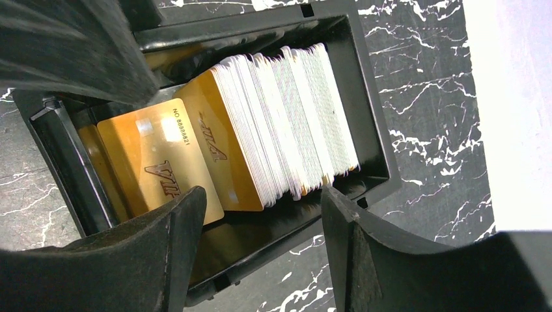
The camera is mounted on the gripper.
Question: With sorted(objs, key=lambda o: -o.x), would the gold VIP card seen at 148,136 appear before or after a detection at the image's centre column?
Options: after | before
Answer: after

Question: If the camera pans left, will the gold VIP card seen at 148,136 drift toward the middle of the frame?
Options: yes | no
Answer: yes

